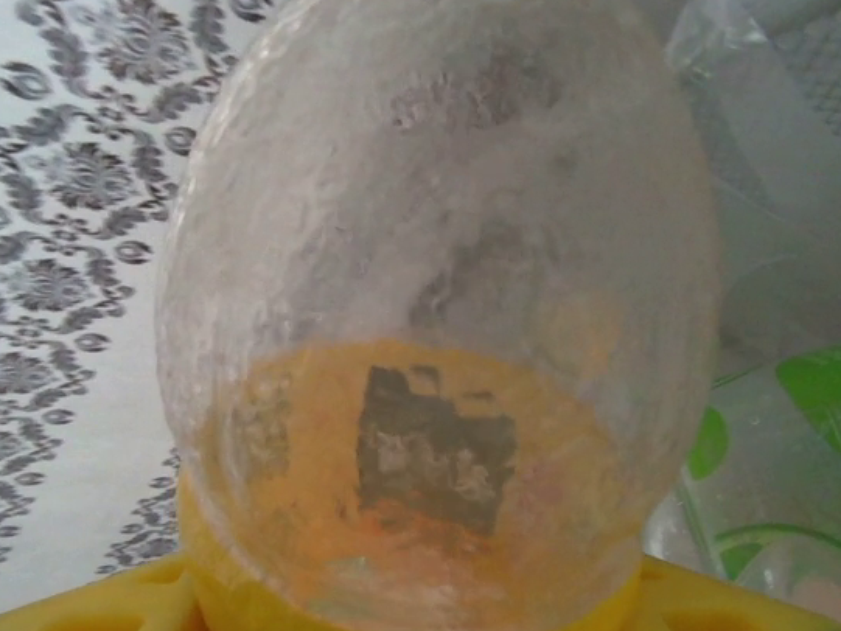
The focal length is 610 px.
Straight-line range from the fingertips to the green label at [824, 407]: 12.9 cm.
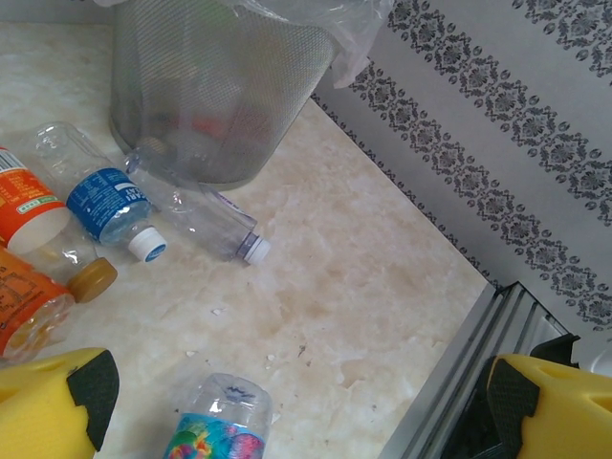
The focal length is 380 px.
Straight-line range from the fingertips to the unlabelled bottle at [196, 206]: 35.9 cm.
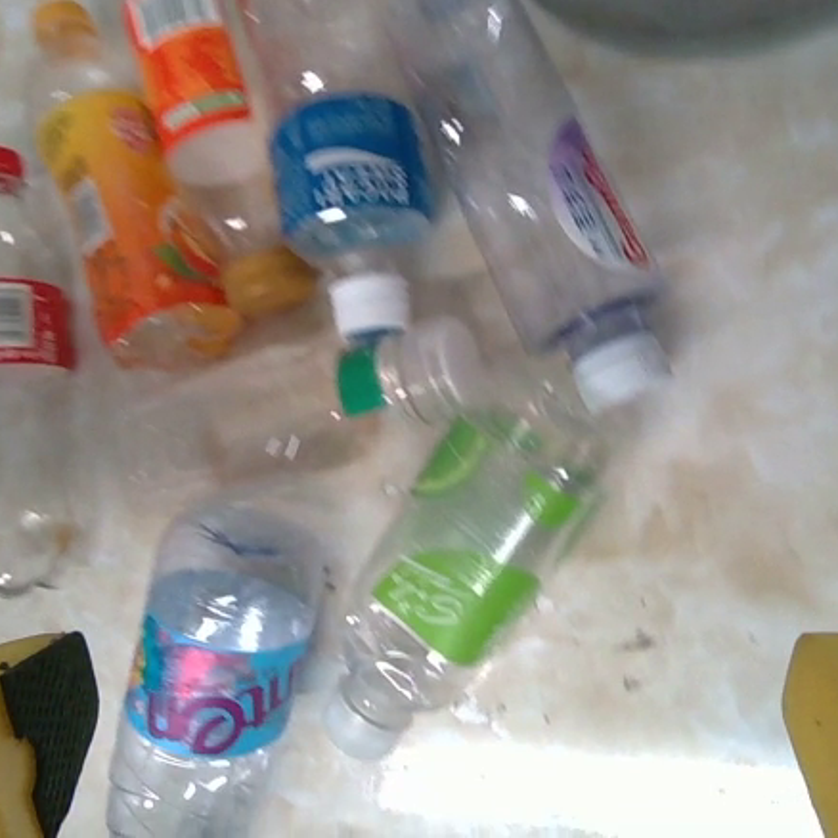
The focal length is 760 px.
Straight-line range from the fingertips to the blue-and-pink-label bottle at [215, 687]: 22.7 cm.
